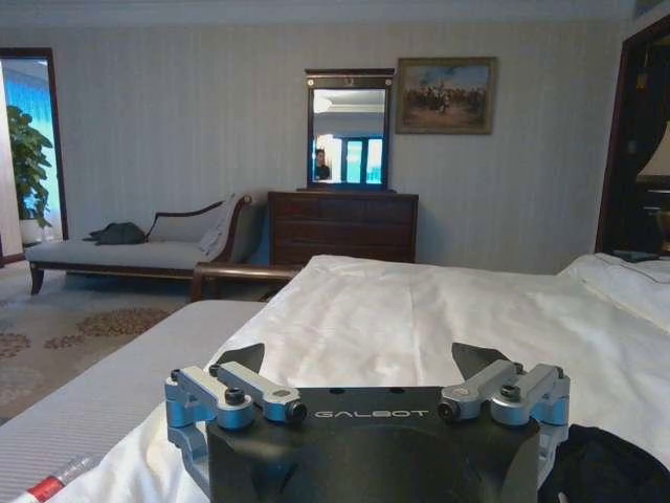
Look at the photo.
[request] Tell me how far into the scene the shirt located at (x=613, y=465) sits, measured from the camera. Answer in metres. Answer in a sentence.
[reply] The z-distance from the camera to the shirt located at (x=613, y=465) is 0.454 m.
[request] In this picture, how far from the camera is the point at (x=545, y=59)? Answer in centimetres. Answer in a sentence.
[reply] From the viewpoint of this photo, the point at (x=545, y=59) is 328.5 cm away.
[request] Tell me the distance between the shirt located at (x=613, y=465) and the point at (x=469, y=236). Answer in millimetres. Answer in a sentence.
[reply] A string stretched from the shirt located at (x=613, y=465) to the point at (x=469, y=236) would measure 3268 mm.
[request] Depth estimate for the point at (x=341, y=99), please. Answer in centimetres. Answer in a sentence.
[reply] The point at (x=341, y=99) has a depth from the camera of 346.1 cm.
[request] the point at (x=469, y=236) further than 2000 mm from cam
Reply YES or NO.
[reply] YES.
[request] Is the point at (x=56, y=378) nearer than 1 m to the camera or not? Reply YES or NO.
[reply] NO.
